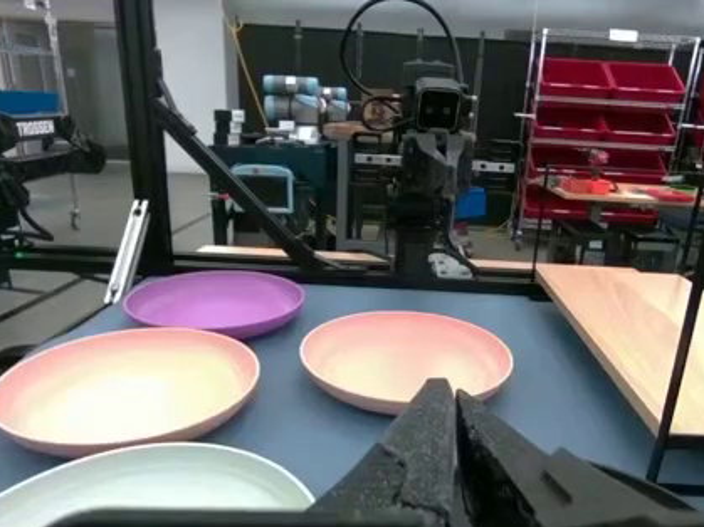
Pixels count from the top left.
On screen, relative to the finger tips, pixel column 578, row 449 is lower.
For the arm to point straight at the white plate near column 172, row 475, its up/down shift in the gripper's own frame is 16.3 centimeters down.
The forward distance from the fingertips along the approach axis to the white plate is 18.4 centimeters.
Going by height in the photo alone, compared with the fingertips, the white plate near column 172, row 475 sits lower.
